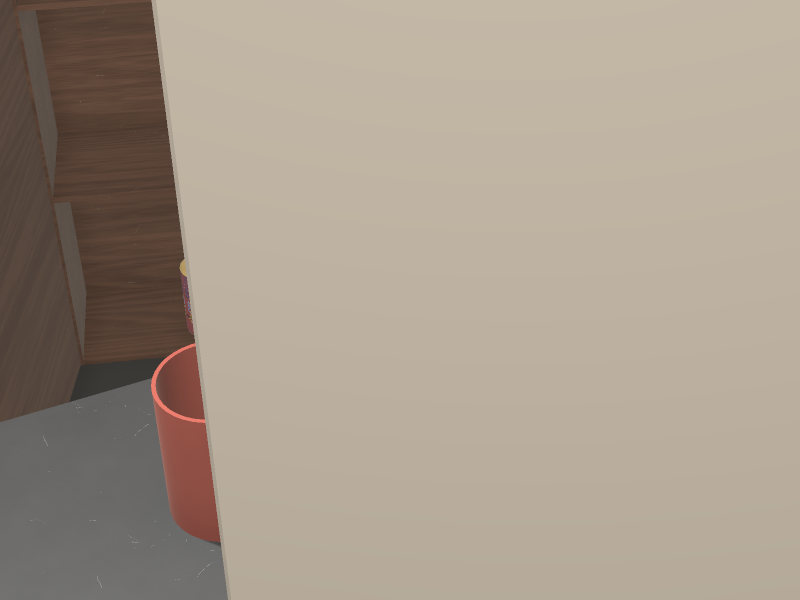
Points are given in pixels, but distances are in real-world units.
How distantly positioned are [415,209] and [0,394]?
1.539 m

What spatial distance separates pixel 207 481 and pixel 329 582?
43.6 centimetres

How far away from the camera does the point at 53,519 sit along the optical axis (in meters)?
1.114

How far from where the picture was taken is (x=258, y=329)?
0.552 metres

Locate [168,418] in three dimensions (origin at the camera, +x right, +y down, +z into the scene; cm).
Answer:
(-15.3, 7.8, 103.5)

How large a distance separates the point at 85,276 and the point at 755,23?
2.096 m

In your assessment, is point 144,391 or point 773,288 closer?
point 773,288

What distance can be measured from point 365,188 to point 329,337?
6.6 cm

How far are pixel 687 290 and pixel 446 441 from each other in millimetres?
110

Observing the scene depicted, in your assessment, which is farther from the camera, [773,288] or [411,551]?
[411,551]

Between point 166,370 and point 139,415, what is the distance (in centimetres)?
13.5

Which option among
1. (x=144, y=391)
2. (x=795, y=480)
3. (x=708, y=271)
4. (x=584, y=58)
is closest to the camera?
(x=584, y=58)

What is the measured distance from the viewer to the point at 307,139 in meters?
0.501

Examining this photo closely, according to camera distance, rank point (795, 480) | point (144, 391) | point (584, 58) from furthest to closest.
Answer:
point (144, 391) > point (795, 480) > point (584, 58)

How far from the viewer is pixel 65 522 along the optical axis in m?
1.112

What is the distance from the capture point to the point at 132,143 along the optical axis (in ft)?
7.486

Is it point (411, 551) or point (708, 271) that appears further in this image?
point (411, 551)

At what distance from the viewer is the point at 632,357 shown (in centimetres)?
55.0

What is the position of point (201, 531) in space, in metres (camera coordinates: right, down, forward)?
(-0.138, 0.161, 1.092)

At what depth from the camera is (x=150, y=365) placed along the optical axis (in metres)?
2.365

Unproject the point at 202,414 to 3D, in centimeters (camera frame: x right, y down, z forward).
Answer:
(-14.2, 8.2, 112.4)

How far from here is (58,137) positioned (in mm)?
2297

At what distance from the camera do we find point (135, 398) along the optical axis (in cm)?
121.3
